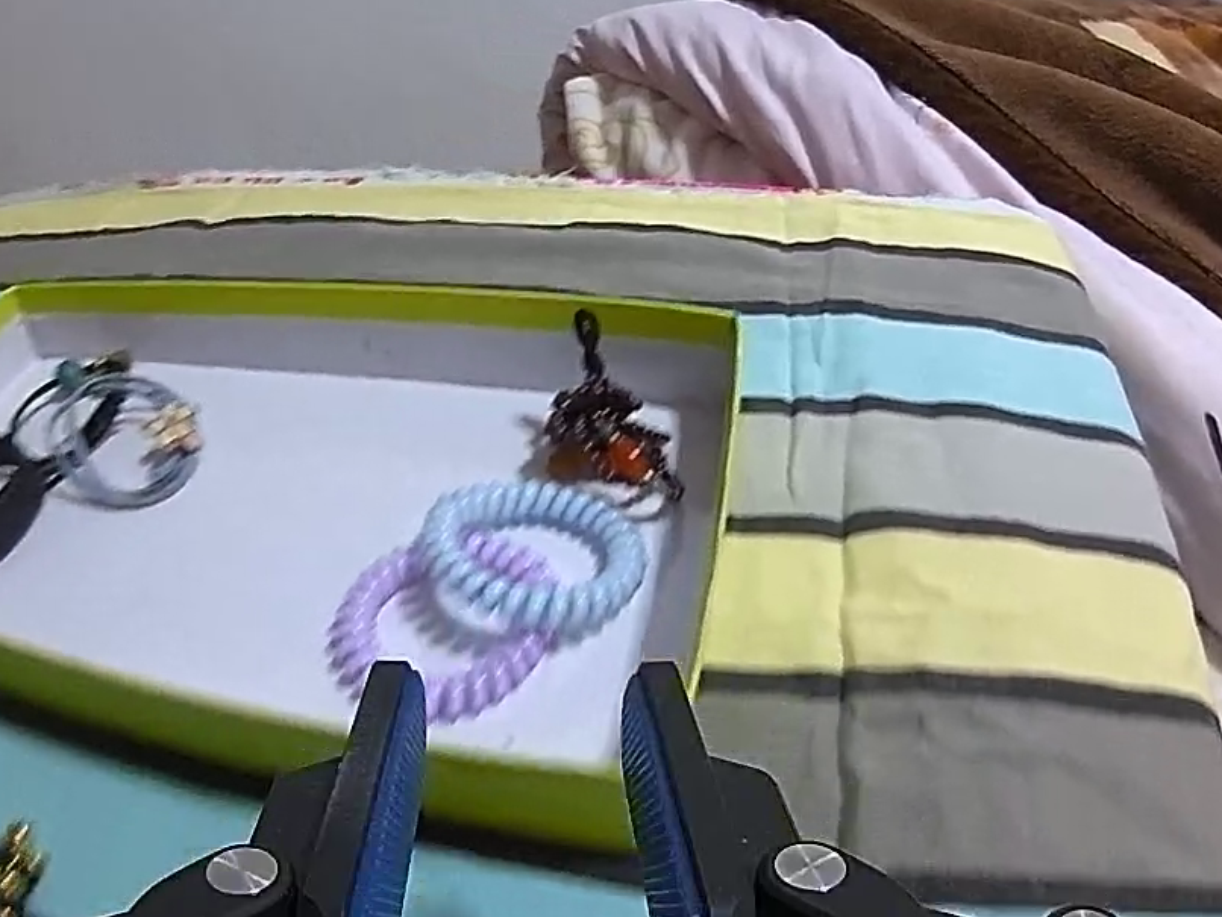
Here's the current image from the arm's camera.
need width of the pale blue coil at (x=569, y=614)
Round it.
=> 0.05 meters
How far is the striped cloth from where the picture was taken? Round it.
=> 0.20 meters
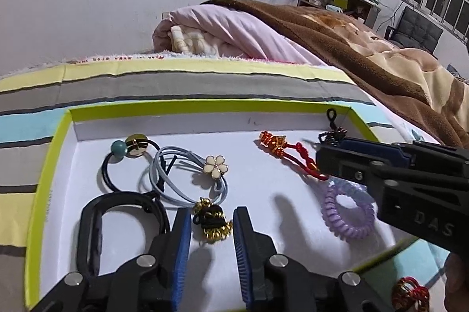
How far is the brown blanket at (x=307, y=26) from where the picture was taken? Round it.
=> 0.56 meters
